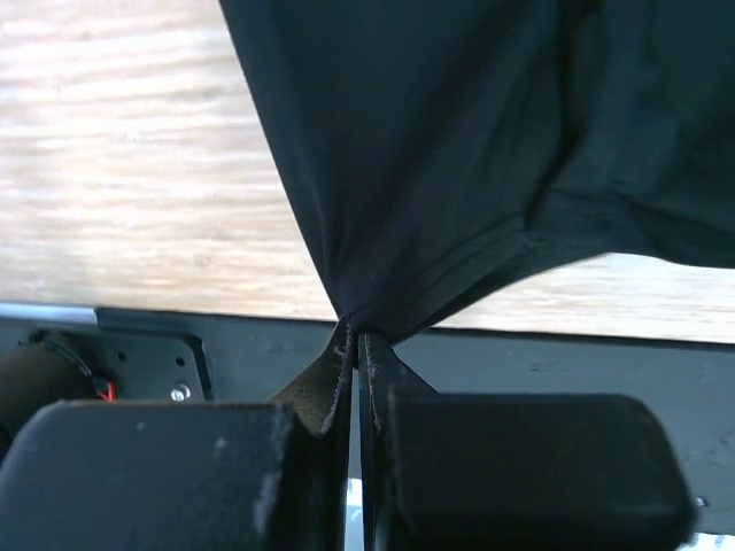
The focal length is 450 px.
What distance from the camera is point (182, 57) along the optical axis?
0.201 meters

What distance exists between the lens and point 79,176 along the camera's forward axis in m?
0.238

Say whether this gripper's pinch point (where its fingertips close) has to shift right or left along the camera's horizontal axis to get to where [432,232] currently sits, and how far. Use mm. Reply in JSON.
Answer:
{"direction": "right", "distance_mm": 31}

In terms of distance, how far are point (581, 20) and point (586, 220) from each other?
0.241 ft

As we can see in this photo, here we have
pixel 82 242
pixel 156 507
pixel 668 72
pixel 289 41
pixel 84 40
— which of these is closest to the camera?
pixel 156 507

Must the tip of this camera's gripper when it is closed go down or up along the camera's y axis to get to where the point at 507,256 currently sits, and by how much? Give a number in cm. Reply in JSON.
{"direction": "up", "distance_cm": 2.7}

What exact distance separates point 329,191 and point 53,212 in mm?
168

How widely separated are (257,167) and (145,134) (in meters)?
0.060

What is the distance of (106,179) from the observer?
0.235 metres

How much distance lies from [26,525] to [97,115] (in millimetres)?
244

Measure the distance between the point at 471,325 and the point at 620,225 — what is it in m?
0.078

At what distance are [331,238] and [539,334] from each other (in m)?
0.108

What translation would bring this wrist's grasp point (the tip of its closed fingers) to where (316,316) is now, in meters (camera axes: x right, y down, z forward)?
(-0.024, 0.002, 0.088)

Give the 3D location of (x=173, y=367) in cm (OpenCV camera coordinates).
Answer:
(-11.6, 5.4, 26.7)

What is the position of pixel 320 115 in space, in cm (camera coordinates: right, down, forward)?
(-2.0, -7.0, 19.3)

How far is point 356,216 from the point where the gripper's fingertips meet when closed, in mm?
71

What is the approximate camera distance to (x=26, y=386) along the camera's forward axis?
0.243 metres

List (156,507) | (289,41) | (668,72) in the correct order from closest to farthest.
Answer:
(156,507), (668,72), (289,41)

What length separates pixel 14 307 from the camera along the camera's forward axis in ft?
0.945

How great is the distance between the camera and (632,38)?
0.156 metres

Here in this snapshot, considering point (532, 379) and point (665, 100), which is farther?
point (532, 379)

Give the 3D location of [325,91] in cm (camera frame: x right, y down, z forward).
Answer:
(-1.8, -7.9, 18.9)

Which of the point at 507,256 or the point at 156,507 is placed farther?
the point at 507,256

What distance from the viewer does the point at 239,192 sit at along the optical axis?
22.0 cm

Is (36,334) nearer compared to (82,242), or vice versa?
(82,242)

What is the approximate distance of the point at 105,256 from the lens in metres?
0.255

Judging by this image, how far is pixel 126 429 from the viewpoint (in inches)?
1.28
